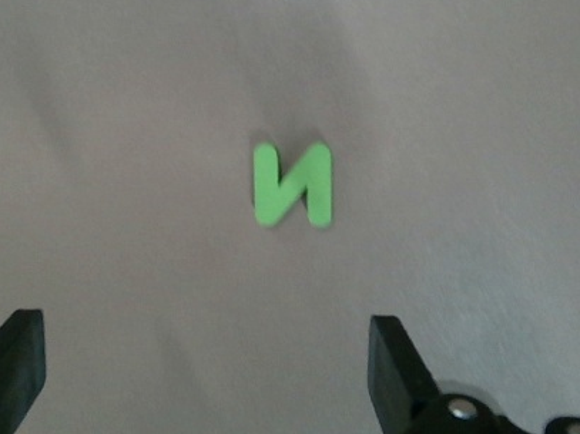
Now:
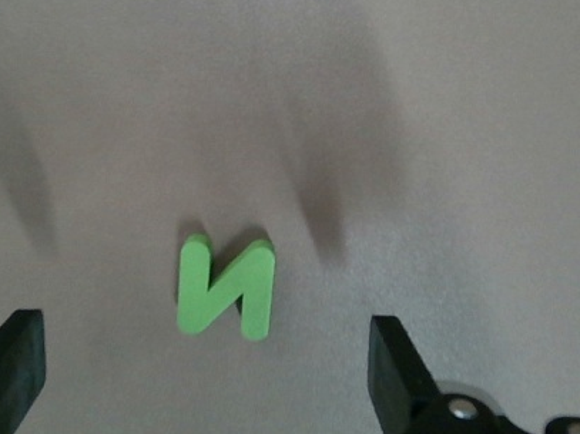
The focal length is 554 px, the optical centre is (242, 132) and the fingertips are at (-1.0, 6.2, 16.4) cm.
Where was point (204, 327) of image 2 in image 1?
[277, 218]
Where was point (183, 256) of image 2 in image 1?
[255, 160]
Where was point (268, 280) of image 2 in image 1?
[327, 174]
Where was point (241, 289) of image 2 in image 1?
[305, 184]
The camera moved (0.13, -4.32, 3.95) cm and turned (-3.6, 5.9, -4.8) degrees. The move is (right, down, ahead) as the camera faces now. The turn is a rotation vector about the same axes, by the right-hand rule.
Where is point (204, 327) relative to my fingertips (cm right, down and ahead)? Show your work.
Same point in image 1: (277, 218)
Lens distortion: small
Without the rotation = (277, 218) rotated by (3.6, -5.9, 4.8) degrees = (214, 183)
Parallax in y = 183 - 327 = -144 px
Pixels from centre = 183 - 132 = 51 px
Depth = (focal length * move down - pixels from centre * move ahead) / parallax = (554 * (-4.32) - 51 * 3.95) / (-144) = (-2393.28 - 201.45) / (-144) = -2594.73 / (-144) = 18.0 cm
Right of the camera = (x - centre x) * depth / focal length = (204 - 242) * 18.0 / 554 = -1.2 cm
Down from the camera = (y - centre y) * depth / focal length = (327 - 132) * 18.0 / 554 = 6.3 cm
From the fingertips = (right, down, depth) - fingertips = (-1.2, 6.3, 18.0) - (-1.0, 6.2, 16.4) = (-0.2, 0.1, 1.6) cm
Between the fingers? no
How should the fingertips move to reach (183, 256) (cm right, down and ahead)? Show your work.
Same point in image 1: (255, 160)
Lens distortion: small
Without the rotation = (255, 160) rotated by (3.6, -5.9, 4.8) degrees = (197, 124)
Parallax in y = 124 - 256 = -132 px
Pixels from centre = 124 - 132 = -8 px
Depth = (focal length * move down - pixels from centre * move ahead) / parallax = (554 * (-4.32) - (-8) * 3.95) / (-132) = (-2393.28 - (-31.6)) / (-132) = -2361.68 / (-132) = 17.9 cm
Right of the camera = (x - centre x) * depth / focal length = (183 - 242) * 17.9 / 554 = -1.9 cm
Down from the camera = (y - centre y) * depth / focal length = (256 - 132) * 17.9 / 554 = 4.0 cm
From the fingertips = (right, down, depth) - fingertips = (-1.9, 4.0, 17.9) - (-1.0, 6.2, 16.4) = (-0.9, -2.2, 1.5) cm
Between the fingers? no
